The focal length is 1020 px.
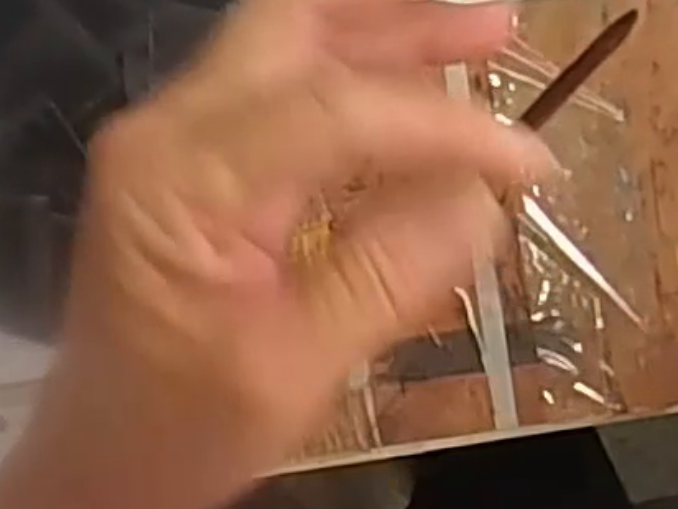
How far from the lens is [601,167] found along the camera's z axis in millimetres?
437

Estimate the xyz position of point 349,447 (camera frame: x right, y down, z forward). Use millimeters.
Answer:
(4, 79, 417)

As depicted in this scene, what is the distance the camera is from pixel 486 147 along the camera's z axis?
0.181 metres

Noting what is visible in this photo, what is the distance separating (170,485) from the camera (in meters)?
0.182

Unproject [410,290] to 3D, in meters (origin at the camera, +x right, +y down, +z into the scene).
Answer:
(0.013, 0.007, 0.183)

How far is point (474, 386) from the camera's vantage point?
0.420 m

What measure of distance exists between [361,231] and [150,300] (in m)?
0.039

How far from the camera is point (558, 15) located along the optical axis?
44.2cm

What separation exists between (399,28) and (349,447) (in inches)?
9.19

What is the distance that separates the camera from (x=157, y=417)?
7.05 inches

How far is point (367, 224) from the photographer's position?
0.599ft

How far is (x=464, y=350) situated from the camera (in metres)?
0.422

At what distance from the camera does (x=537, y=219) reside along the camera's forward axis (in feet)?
1.418

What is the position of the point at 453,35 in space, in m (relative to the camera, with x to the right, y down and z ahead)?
(0.025, -0.048, 0.224)
